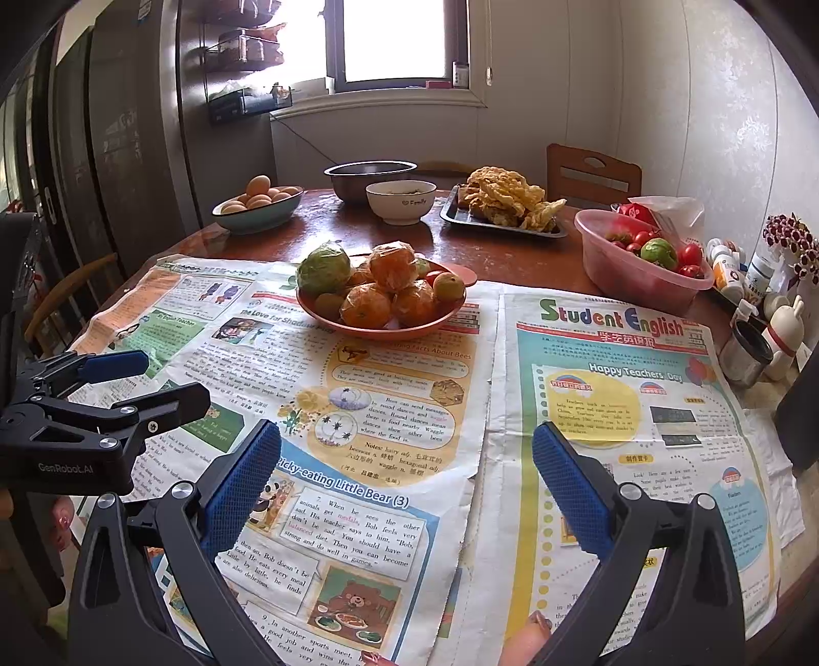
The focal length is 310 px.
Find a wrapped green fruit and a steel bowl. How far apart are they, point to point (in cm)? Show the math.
Wrapped green fruit: pixel (324, 269), depth ≈ 25.8 cm
Steel bowl: pixel (371, 177), depth ≈ 50.8 cm
Gap across the image ≈ 22.9 cm
Depth gap = 50.8 - 25.8 = 25.0 cm
Total distance = sqrt(gap across the image^2 + depth gap^2) = sqrt(22.9^2 + 25.0^2) = 33.9 cm
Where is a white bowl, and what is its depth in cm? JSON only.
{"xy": [402, 203], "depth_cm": 43.5}
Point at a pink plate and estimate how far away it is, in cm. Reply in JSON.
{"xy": [454, 307], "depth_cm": 25.4}
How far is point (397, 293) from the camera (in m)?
0.257
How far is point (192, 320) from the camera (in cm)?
29.3
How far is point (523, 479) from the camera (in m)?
0.164
